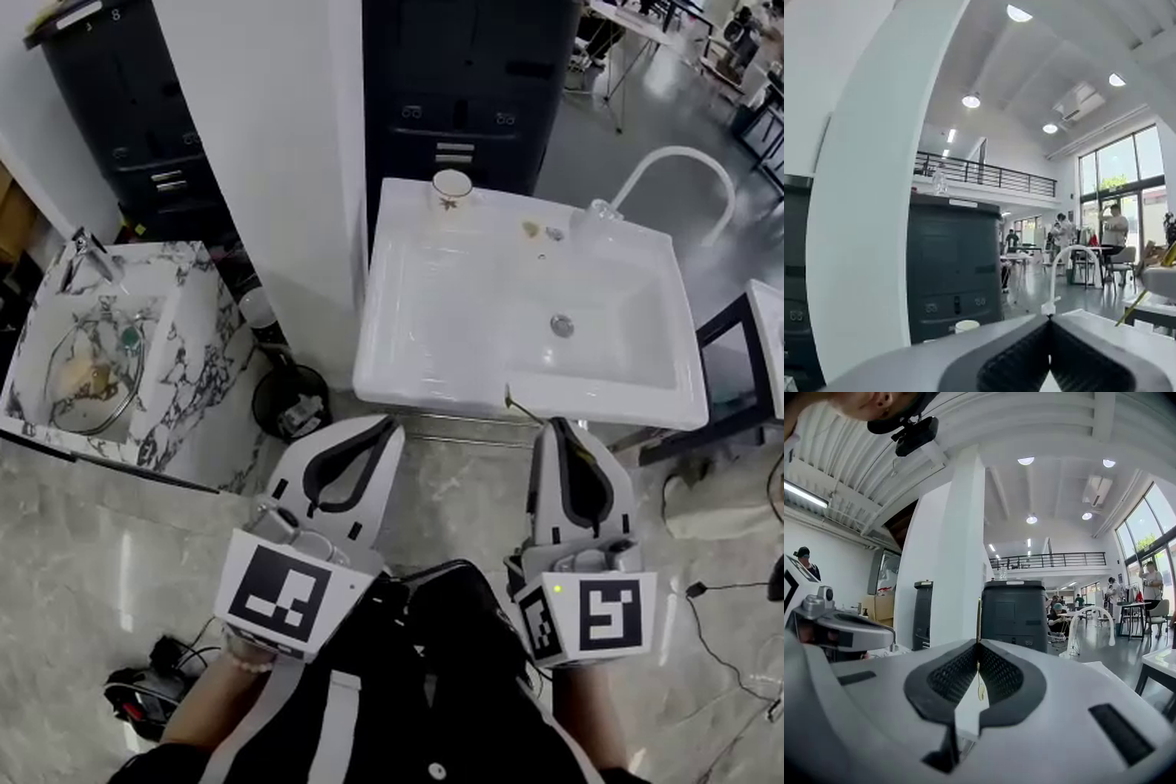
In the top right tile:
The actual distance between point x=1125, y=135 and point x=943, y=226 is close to 6.39 m.
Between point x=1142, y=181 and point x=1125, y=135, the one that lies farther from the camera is point x=1125, y=135.
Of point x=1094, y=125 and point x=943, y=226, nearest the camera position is point x=943, y=226.
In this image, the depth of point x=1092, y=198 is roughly 5.75 m.
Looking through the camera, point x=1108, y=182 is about 5.25 m away.
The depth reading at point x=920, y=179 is 5.72 m.
